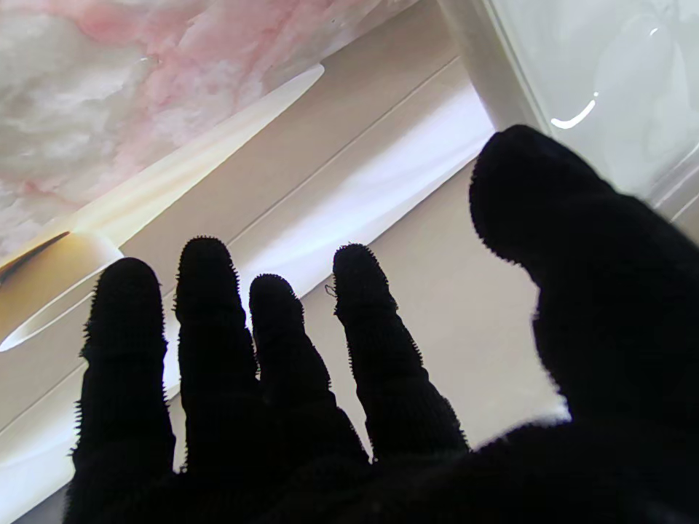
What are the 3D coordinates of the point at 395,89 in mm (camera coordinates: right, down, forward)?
(41, -160, 375)

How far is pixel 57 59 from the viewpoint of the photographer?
0.202m

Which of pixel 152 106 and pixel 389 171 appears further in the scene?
pixel 389 171

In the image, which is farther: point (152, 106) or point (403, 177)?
point (403, 177)

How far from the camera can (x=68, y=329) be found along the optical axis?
13.04 inches

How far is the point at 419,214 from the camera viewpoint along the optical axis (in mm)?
375

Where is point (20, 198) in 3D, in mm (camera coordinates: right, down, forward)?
(-251, -49, 280)

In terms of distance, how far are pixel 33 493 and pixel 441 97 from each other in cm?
52.4

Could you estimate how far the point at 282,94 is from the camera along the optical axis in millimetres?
364

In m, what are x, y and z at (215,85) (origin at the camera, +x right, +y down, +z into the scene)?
(-0.105, -0.139, 0.304)

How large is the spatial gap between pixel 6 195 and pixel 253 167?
0.621ft

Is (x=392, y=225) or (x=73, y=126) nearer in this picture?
(x=73, y=126)

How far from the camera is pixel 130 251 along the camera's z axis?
1.131 ft

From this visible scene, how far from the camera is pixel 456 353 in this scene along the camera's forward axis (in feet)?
1.165

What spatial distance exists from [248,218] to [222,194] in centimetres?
3.4

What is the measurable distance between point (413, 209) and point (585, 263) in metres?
0.314

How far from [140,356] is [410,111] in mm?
339

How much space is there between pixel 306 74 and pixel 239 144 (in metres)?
0.091

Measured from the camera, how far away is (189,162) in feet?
1.157

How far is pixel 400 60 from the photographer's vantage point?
1.244ft

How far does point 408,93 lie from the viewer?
14.76 inches
